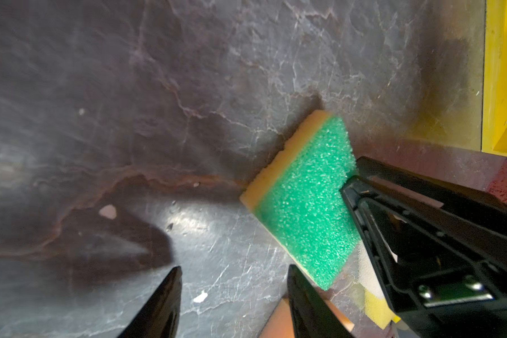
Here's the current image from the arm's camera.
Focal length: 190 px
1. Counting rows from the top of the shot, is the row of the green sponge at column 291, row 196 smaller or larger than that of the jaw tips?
Smaller.
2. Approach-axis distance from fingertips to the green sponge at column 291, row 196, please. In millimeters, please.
26 millimeters.
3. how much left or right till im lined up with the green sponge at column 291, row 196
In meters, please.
Right by 0.033 meters.
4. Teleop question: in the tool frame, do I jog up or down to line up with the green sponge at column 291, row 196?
Up.
